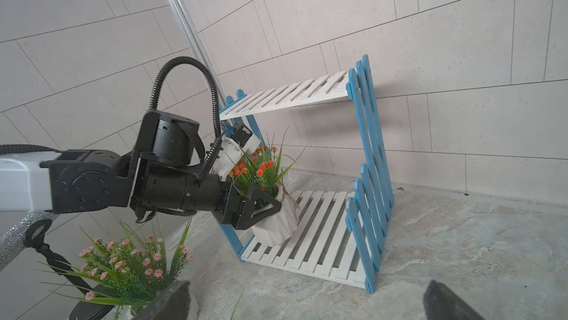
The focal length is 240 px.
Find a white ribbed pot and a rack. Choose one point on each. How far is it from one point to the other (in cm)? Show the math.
White ribbed pot: pixel (274, 229), depth ≈ 48.5 cm
Rack: pixel (334, 247), depth ≈ 48.4 cm
Difference across the image ≈ 12.4 cm
Depth difference = 48.5 - 48.4 = 0.1 cm
Straight-line distance = √(difference across the image² + depth difference²) = √(12.4² + 0.1²) = 12.4 cm
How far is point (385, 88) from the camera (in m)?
0.510
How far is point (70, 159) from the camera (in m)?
0.295
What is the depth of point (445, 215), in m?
0.463
